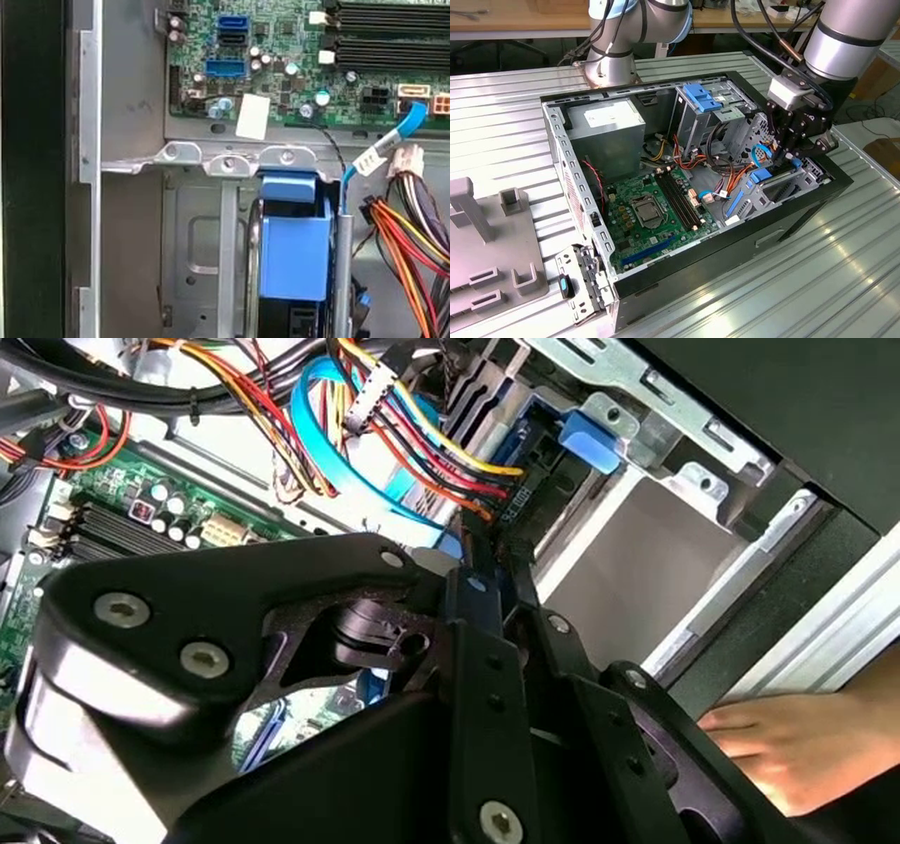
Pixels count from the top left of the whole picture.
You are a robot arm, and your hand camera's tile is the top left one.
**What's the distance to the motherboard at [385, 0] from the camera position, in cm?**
It's 29.3 centimeters away.

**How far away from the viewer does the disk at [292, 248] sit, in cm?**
About 16.5 centimeters.

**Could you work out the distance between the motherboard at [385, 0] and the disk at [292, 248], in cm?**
Somewhere around 19.1 centimeters.

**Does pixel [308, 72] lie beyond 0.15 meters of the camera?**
yep

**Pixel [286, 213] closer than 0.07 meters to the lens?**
nope

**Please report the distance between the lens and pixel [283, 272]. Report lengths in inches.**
Roughly 6.5 inches from the viewpoint.

